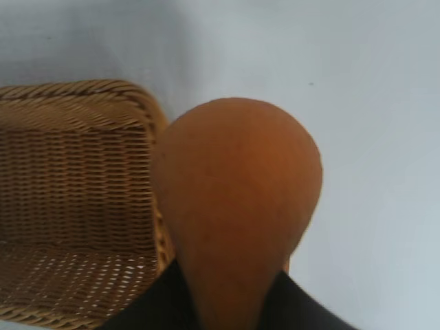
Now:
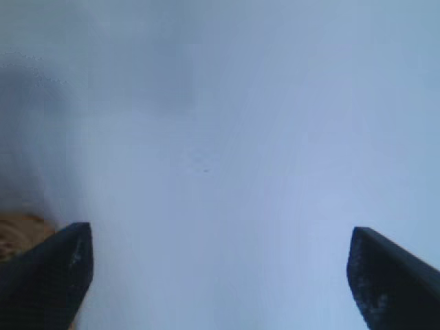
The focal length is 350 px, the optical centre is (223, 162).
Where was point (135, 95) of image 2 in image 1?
[284, 17]
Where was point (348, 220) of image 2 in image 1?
out of view
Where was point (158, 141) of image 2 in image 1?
[299, 64]
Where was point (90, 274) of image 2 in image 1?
on the gripper
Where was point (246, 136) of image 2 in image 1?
[394, 68]
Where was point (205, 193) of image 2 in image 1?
[338, 122]
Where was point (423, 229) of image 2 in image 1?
out of view
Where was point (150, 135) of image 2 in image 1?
[293, 57]
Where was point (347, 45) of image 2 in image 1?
out of view
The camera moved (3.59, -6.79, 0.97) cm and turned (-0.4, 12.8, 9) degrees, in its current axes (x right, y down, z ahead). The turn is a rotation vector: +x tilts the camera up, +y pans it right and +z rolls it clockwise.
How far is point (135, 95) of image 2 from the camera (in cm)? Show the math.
In image 1: (284, 17)
Lens distortion: small
With the camera's turn undone = (284, 17) rotated by (0.4, -12.8, -9) degrees = (182, 13)
Shift in y = 13 - 95 = -82 px
Pixels from centre = 13 - 162 = -149 px
Depth = (focal length * move down - pixels from centre * move ahead) / shift = (350 * (-6.79) - (-149) * 0.97) / (-82) = (-2376.5 - (-144.53)) / (-82) = -2231.97 / (-82) = 27.2 cm
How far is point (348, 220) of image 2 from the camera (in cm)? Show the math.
In image 1: out of view, so can't triangulate
Depth ~ 28.9 cm
